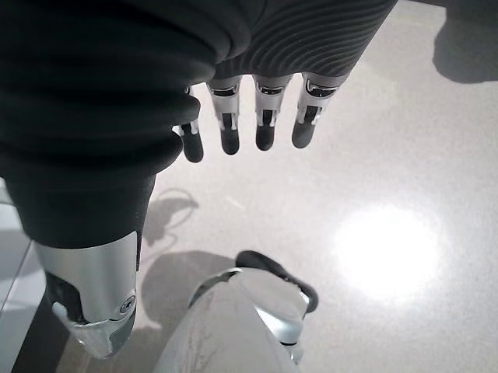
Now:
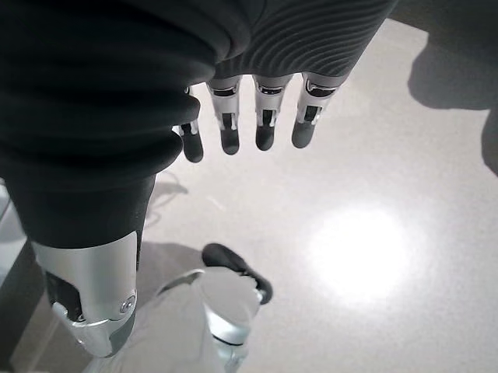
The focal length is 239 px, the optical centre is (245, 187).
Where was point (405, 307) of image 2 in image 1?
[468, 301]
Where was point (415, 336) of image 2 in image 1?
[484, 333]
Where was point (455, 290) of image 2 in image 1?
out of view
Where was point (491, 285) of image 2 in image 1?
out of view
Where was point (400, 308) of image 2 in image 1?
[463, 303]
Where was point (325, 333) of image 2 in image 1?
[382, 339]
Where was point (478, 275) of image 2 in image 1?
out of view
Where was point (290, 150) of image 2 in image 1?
[316, 144]
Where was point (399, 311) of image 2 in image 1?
[462, 307]
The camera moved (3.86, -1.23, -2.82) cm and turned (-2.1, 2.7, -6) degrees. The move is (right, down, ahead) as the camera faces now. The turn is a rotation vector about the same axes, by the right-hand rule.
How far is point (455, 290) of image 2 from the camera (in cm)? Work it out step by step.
In image 1: out of view, so can't triangulate
Depth ~ 49.6 cm
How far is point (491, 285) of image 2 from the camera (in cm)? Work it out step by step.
In image 1: out of view, so can't triangulate
Depth ~ 49.4 cm
